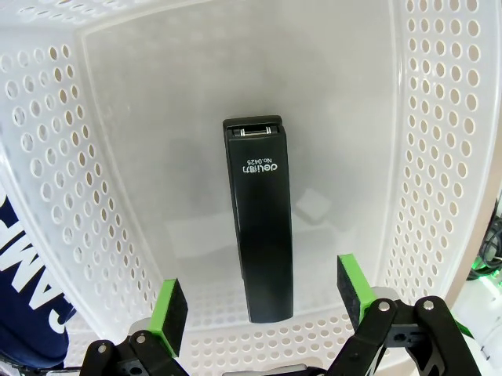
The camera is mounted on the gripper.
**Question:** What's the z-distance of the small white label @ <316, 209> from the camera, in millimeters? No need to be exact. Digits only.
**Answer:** 191

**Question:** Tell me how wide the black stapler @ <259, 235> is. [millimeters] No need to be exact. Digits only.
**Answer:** 27

